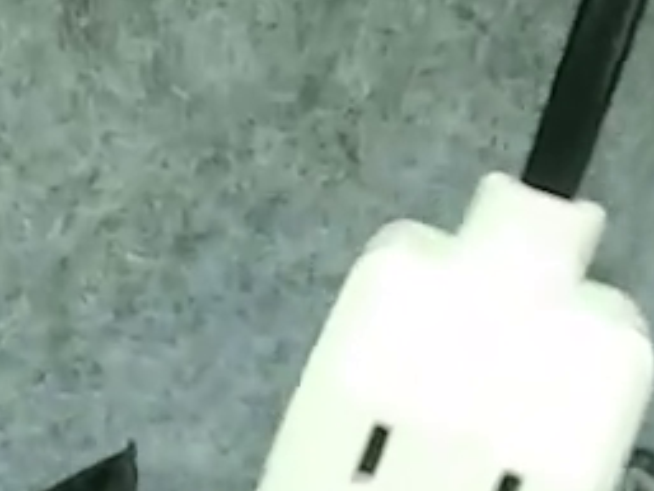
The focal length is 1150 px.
(1) Can you tell how far point [8, 449] is from the camera?
[1] 0.081 m
[2] 0.129 m
Solution: 2
(2) I want to know how far point [36, 301] is from the camera.
[1] 0.128 m
[2] 0.261 m
Solution: 1
(3) What's the camera's distance to point [136, 120]?
[1] 0.126 m
[2] 0.240 m
Solution: 1
(4) Work out how far point [271, 232] is from point [8, 449].
[1] 0.039 m
[2] 0.025 m
Solution: 1
(5) In the actual world, point [316, 214] is how far from point [136, 120]?
[1] 0.045 m
[2] 0.023 m
Solution: 2
(6) Tell me the distance from the viewpoint to point [174, 431].
[1] 0.181 m
[2] 0.127 m
[3] 0.063 m
[4] 0.090 m
Solution: 2
(7) Distance between point [540, 184] and point [174, 431] please
[1] 0.072 m
[2] 0.049 m
Solution: 2
